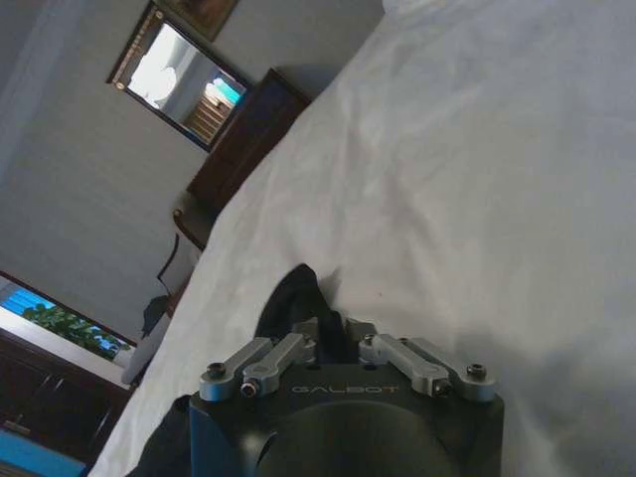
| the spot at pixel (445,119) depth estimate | 13.9 in |
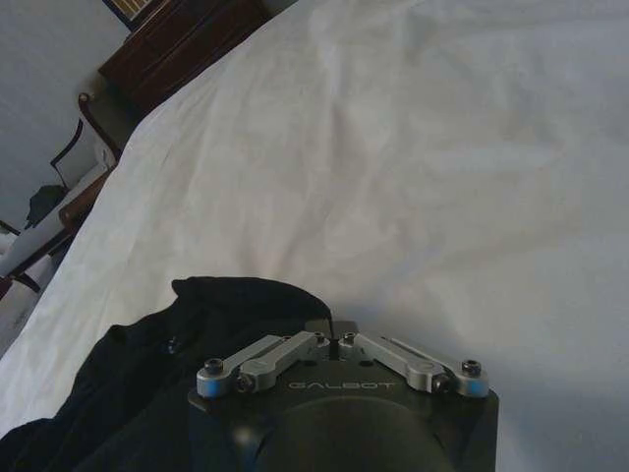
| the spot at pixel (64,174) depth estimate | 132.0 in |
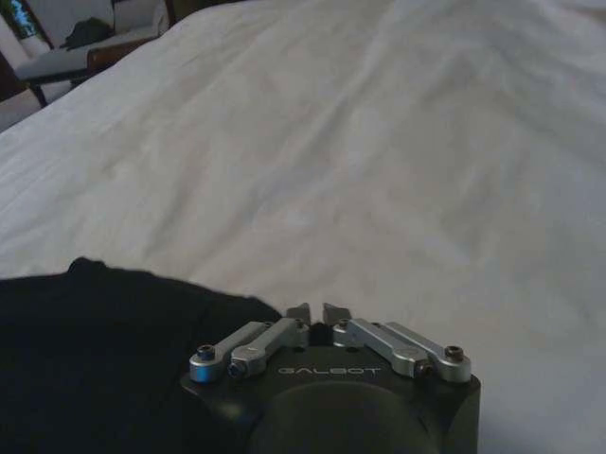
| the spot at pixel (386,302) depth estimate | 9.5 in |
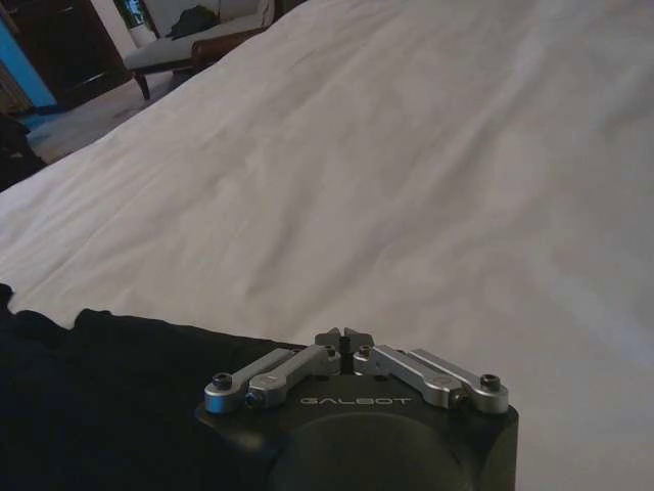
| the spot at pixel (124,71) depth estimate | 174.3 in |
